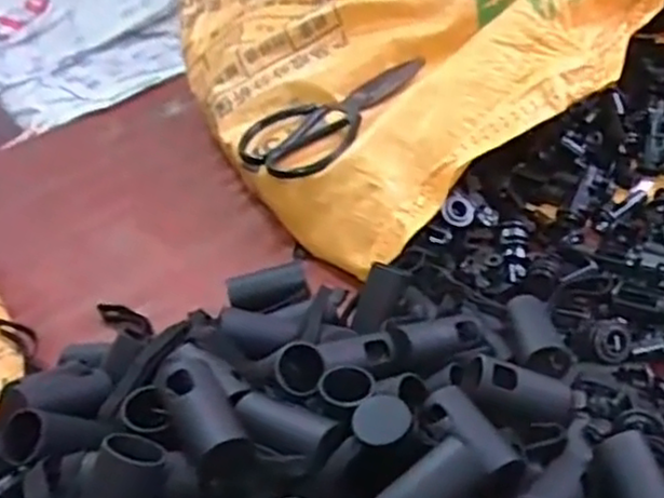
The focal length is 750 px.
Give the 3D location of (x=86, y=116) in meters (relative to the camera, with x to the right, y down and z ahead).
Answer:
(-0.272, -0.149, 0.896)

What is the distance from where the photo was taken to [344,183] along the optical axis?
620 millimetres

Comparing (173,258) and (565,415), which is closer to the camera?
(565,415)

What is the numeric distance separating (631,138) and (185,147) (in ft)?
1.515

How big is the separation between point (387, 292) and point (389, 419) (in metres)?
0.150

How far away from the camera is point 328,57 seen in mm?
720

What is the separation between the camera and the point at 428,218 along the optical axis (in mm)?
580

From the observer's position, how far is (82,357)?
58.6cm

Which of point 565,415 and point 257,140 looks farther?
point 257,140

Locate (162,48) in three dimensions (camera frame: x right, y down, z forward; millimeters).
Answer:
(-218, -263, 1032)

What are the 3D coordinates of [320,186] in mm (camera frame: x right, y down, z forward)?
(-8, -51, 625)

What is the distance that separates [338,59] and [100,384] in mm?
370

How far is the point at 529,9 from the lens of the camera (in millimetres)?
640

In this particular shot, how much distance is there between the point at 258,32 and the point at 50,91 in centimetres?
36.1

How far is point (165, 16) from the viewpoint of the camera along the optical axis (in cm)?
106.3

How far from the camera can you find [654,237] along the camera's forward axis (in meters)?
0.569

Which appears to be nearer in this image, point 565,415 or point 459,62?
point 565,415

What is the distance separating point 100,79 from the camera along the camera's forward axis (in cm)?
97.4

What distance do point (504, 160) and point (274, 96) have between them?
22.4 cm

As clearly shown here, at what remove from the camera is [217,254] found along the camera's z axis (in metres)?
0.669

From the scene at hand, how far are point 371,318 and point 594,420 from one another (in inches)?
6.71
